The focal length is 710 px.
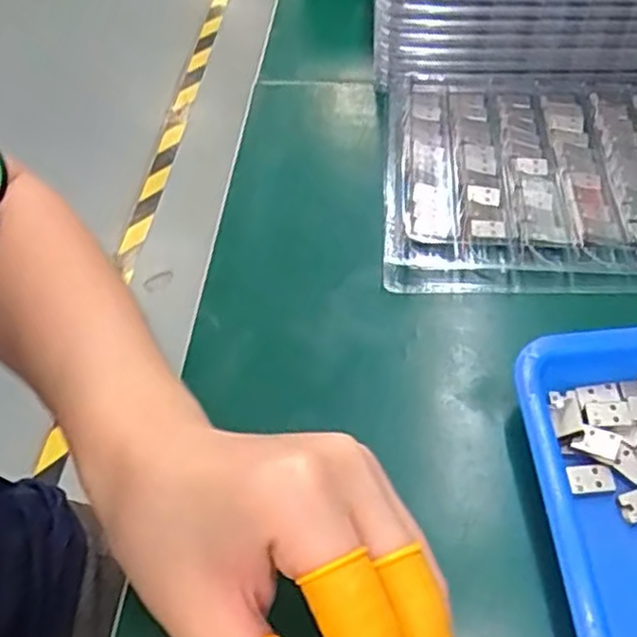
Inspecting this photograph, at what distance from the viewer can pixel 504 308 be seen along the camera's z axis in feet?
1.105

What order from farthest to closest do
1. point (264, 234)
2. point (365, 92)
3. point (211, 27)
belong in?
point (211, 27) > point (365, 92) > point (264, 234)

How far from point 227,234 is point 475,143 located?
150mm

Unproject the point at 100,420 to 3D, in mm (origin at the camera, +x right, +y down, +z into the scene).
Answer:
(-72, 35, 248)

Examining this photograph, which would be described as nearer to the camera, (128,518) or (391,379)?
(128,518)

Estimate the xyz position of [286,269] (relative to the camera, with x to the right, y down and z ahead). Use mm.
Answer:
(-15, -25, 373)

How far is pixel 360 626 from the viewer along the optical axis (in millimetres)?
167

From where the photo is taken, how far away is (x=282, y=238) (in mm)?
389

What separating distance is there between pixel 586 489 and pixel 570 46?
0.292 m

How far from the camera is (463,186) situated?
37.9cm

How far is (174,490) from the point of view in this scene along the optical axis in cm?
20.7

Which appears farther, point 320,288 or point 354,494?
point 320,288

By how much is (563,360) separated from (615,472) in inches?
1.98

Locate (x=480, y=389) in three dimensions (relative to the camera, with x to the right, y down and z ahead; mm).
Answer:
(72, 32, 306)

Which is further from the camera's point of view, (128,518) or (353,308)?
(353,308)

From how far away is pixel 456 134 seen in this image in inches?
16.25

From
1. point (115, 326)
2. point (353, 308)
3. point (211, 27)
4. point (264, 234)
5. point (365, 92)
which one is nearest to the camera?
point (115, 326)

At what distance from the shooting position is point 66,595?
0.386 m

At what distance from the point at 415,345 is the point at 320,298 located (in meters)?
0.056

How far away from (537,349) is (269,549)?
0.154 meters

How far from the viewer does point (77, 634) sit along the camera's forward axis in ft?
1.247

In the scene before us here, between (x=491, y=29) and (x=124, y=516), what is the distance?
35.2 cm

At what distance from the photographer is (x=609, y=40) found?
0.420 metres
